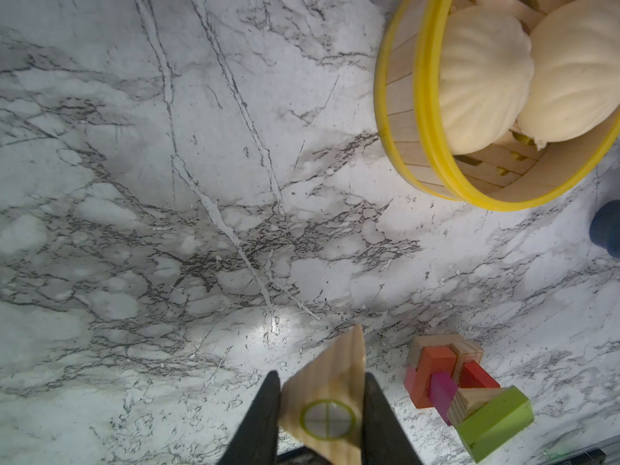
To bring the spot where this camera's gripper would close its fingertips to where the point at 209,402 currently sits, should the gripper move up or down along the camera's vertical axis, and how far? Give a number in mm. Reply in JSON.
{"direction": "down", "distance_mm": 94}

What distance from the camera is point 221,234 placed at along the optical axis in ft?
0.661

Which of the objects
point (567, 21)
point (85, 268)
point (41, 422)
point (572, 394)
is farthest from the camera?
point (572, 394)

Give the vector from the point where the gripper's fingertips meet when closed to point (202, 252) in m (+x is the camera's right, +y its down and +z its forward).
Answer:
(-0.084, -0.038, 0.109)

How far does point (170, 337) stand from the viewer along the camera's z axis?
21.5 cm

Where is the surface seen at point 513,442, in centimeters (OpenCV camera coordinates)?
(30.6, 29.6, 37.3)

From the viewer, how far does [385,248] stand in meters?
0.234

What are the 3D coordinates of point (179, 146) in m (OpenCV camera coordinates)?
(-0.088, -0.054, 0.180)

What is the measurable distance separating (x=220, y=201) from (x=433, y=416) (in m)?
0.345

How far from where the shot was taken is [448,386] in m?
0.235

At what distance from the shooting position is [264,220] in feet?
0.673

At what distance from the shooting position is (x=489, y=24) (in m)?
0.137

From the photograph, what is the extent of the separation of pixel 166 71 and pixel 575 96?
24.9 cm

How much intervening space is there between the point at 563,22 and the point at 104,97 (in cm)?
27.7

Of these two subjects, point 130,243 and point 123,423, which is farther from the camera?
point 123,423

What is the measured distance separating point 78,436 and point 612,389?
0.706 meters

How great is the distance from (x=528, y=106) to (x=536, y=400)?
398 millimetres

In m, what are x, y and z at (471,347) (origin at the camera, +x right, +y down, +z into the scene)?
(0.167, 0.111, 0.260)

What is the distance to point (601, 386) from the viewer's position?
383 mm

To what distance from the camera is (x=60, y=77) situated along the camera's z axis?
0.158m

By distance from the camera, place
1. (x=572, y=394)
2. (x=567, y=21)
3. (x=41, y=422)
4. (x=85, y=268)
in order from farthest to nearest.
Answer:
(x=572, y=394) → (x=41, y=422) → (x=85, y=268) → (x=567, y=21)

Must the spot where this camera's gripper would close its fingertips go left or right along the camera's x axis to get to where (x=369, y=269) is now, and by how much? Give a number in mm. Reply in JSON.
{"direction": "right", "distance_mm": 53}

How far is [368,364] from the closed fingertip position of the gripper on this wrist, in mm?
201

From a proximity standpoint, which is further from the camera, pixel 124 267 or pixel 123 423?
pixel 123 423

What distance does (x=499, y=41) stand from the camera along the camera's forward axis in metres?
0.135

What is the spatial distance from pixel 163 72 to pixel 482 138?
0.659ft
